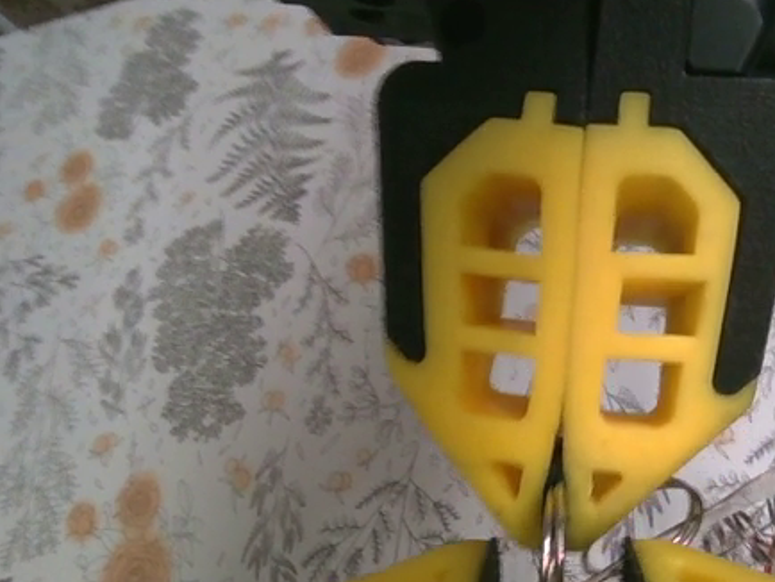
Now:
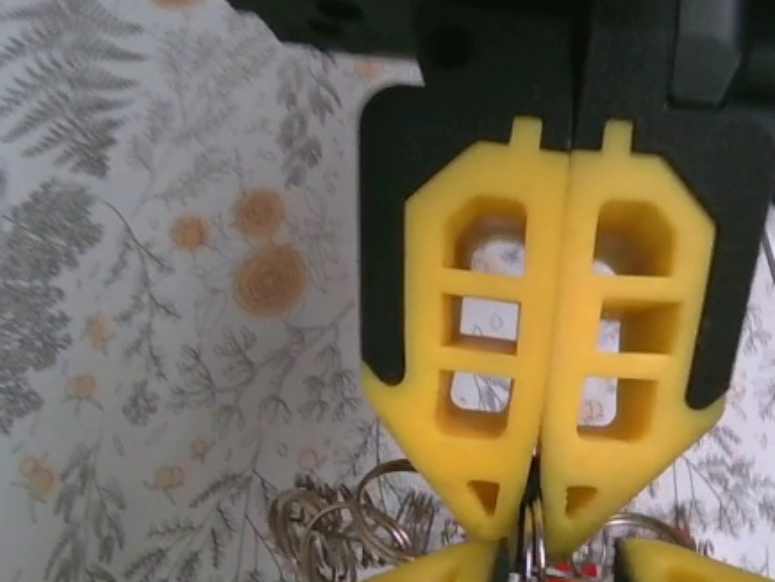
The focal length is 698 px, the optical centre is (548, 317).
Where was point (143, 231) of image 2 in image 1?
[325, 267]
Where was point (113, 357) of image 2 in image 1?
[298, 376]
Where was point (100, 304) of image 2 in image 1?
[290, 330]
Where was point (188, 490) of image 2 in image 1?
[354, 493]
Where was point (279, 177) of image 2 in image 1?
hidden
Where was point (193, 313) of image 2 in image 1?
[363, 338]
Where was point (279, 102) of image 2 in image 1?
hidden
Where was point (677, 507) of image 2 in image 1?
out of view
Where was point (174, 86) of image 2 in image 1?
[353, 143]
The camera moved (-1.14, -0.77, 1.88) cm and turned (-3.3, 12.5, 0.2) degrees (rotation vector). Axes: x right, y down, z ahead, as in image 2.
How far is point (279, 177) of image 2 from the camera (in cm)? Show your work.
Same point in image 1: hidden, so can't triangulate
Depth by eye ≈ 38.1 cm
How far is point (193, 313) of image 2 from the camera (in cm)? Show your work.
Same point in image 1: (363, 338)
Lens distortion: small
Corrected for the turn = (363, 338) rotated by (3.3, -12.5, -0.2) degrees = (187, 299)
Shift in y = 299 - 313 = -14 px
Pixels from centre = 299 - 317 = -18 px
Depth = (focal length * move down - pixels from centre * move ahead) / shift = (698 * (-0.77) - (-18) * 1.88) / (-14) = (-537.46 - (-33.84)) / (-14) = -503.62 / (-14) = 36.0 cm
